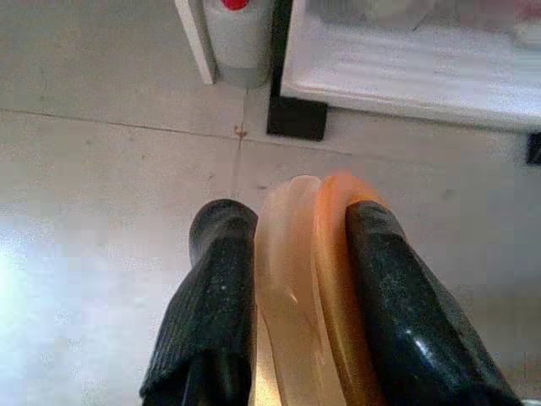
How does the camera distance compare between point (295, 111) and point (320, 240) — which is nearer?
point (320, 240)

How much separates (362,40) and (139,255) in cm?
55.9

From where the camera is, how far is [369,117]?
2.202 ft

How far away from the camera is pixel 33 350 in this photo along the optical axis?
0.640m

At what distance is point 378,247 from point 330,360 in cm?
2.3

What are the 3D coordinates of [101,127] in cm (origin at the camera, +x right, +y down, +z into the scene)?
(-34.6, -15.1, 67.0)

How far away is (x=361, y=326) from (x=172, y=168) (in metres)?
0.647

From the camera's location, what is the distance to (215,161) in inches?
26.38

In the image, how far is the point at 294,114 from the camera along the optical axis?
64.9 centimetres

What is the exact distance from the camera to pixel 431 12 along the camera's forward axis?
0.560m

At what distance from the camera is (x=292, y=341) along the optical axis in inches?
2.91

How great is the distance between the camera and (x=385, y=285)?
62 mm

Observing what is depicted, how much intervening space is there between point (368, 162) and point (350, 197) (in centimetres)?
60.5

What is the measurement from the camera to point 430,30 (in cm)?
58.9

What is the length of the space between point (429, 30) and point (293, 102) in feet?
0.862

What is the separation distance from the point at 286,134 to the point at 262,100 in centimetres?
8.6

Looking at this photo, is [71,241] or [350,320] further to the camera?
[71,241]

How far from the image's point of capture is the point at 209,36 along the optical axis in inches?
21.44

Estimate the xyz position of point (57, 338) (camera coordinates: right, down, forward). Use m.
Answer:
(-0.417, 0.253, 0.645)

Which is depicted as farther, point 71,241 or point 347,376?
point 71,241

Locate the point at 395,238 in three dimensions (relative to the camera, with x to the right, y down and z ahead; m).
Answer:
(0.024, 0.007, 0.070)
